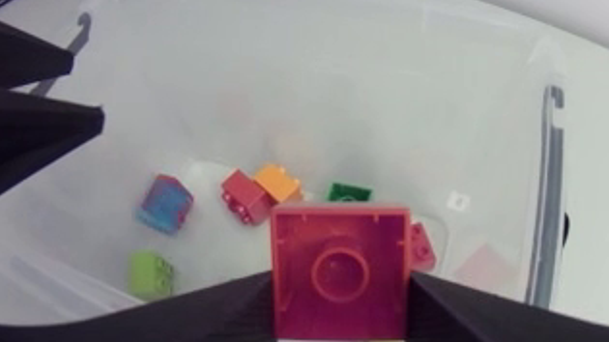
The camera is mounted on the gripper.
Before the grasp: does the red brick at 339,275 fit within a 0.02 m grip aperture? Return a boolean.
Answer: False
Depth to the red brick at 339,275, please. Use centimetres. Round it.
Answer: 10 cm.
